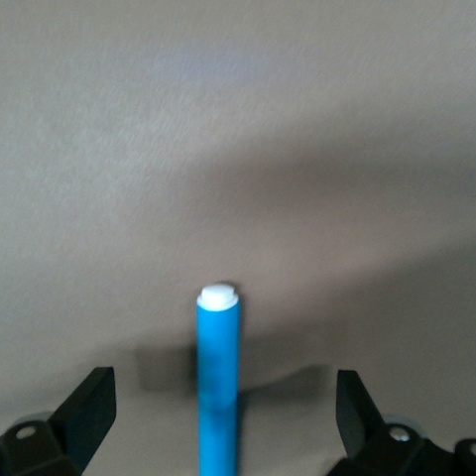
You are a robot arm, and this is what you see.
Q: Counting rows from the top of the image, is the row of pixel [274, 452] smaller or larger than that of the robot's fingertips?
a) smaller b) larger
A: b)
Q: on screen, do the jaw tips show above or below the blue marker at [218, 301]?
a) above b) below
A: b)
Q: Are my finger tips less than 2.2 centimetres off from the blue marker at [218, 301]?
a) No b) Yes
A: a)
